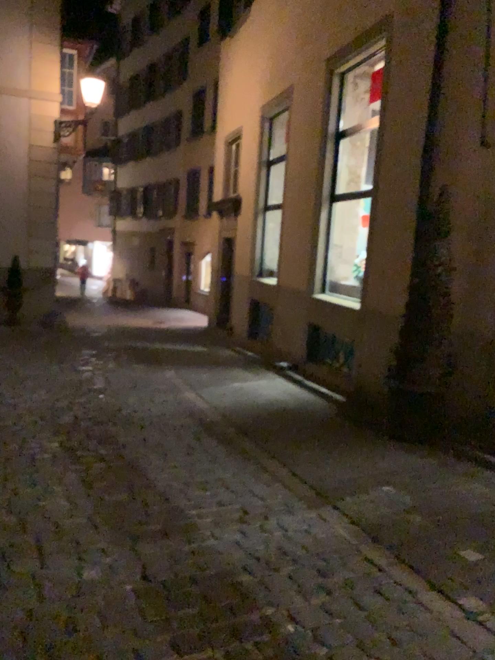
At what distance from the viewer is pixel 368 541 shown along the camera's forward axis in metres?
2.99

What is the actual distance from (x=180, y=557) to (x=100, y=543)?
0.40 meters

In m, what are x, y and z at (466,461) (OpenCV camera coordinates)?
(1.69, 1.06, 4.24)

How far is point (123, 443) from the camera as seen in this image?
14.1 feet

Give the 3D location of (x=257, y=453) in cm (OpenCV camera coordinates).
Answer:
(9, 103, 436)

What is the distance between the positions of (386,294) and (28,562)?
3.62 meters

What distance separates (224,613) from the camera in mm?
2248

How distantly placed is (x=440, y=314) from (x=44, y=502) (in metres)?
3.42

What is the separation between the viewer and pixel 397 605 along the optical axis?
2.42 meters

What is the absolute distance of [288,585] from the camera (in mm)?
2506

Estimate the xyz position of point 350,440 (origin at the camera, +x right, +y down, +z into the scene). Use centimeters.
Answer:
(89, 101, 473)

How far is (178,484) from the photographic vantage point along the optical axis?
11.7ft

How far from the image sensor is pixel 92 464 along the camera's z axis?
3768 mm

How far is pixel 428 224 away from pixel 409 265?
37 cm

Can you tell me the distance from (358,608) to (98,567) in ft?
3.83

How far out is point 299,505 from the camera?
343cm

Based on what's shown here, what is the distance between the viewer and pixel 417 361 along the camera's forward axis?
475cm
